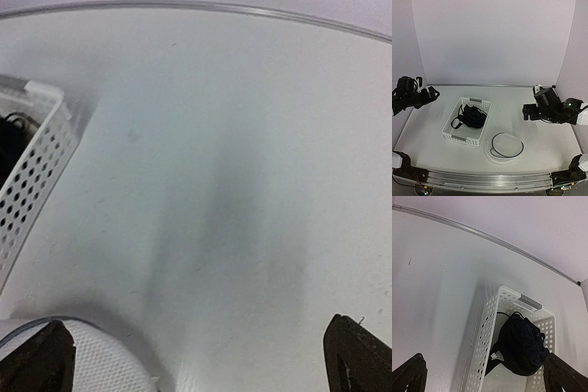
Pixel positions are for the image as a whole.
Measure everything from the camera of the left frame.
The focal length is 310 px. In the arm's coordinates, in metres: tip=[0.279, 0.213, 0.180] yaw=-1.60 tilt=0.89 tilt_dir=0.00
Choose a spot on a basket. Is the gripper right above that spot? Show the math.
Basket: at (13, 216)
Where the gripper would land: (209, 326)
Offset right in the picture ≈ -0.198 m
Offset up in the picture ≈ 0.096 m
Picture right, in the arm's axes = (cos(yaw), sin(yaw)) = (cos(-1.60), sin(-1.60)) = (-0.029, -1.000)
Picture up, in the arm's axes = (-sin(yaw), cos(yaw)) = (1.000, -0.029)
Move = offset right * picture right + offset up * picture up = -0.198 * (-0.029, -1.000) + 0.096 * (1.000, -0.029) = (0.102, 0.195) m
Goal = tip + move = (0.279, 0.213) + (0.102, 0.195) = (0.381, 0.408) m
Length of the move = sqrt(0.102^2 + 0.195^2) = 0.220 m
Lined up (within 0.02 m)? 0.220 >= 0.02, so no
